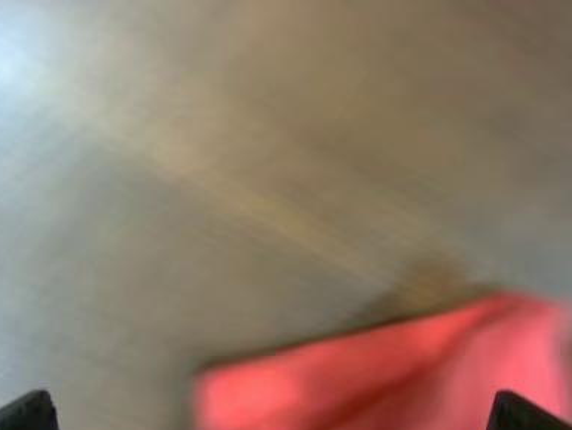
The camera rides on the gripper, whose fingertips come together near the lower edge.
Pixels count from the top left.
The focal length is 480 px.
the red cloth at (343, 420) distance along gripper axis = 0.10 metres
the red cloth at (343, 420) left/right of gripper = right
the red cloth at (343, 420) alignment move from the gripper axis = right 0.03 metres / down 0.11 metres
